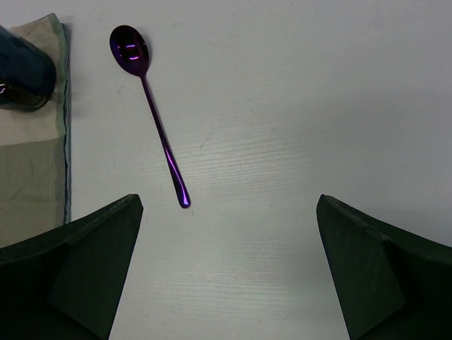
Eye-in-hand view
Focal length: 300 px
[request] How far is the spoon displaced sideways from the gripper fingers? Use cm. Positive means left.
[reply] 10.5
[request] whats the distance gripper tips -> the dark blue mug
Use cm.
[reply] 28.5
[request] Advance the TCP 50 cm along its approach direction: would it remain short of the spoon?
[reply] nope
